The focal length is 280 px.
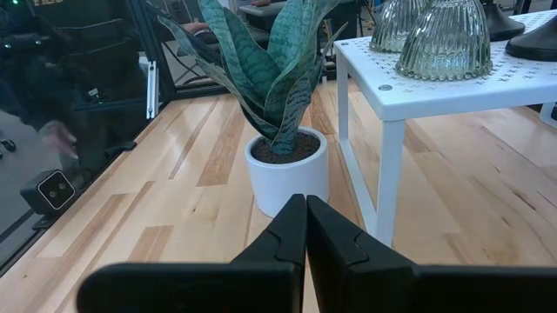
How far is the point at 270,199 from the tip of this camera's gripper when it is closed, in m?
0.216

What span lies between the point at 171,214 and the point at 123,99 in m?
0.597

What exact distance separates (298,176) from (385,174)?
0.100m

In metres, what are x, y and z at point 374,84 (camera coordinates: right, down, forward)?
(0.076, -0.058, 0.224)

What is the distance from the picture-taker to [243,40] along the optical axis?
0.266m

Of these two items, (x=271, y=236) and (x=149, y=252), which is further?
(x=149, y=252)

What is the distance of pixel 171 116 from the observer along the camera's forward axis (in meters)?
0.680

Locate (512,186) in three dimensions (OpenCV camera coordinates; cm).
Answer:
(26.8, 3.3, 32.2)

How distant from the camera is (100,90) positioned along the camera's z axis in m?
0.824

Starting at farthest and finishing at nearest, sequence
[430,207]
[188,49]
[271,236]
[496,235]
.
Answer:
[430,207] > [496,235] > [188,49] > [271,236]

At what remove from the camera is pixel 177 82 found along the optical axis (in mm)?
830

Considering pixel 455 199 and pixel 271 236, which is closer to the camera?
pixel 271 236

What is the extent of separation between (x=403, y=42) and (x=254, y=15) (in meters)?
1.046

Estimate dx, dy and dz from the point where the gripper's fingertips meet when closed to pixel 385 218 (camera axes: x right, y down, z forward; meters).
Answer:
(0.080, 0.034, 0.133)

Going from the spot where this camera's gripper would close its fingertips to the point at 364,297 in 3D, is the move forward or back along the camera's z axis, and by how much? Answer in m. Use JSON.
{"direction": "back", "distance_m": 0.059}

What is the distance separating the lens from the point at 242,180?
41.1 centimetres

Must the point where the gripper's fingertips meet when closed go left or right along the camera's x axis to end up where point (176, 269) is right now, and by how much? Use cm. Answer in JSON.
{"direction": "left", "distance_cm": 2.3}

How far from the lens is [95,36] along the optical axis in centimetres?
78.8

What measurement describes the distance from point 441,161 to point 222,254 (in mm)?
308

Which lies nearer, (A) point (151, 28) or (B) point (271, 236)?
(B) point (271, 236)

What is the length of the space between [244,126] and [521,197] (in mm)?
433

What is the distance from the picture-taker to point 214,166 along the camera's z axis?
45.6 cm

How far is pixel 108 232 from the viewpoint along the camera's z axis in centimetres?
35.4

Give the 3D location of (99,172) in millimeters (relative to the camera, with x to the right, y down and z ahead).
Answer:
(-315, 26, 493)

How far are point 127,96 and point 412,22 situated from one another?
0.806 m

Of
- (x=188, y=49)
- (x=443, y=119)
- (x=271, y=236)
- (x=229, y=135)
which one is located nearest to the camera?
(x=271, y=236)

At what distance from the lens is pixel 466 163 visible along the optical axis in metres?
0.371
